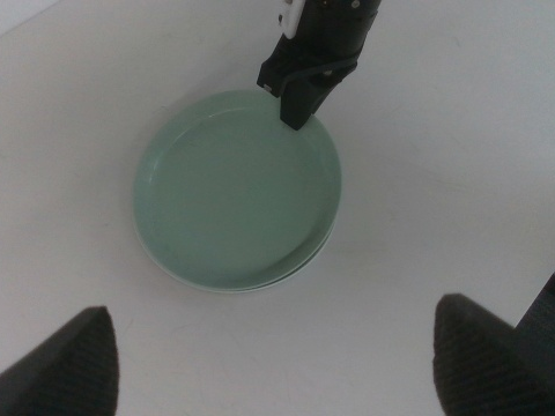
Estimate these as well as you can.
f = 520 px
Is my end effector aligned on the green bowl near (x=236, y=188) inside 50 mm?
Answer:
No
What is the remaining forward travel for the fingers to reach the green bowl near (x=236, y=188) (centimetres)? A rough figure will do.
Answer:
36 cm
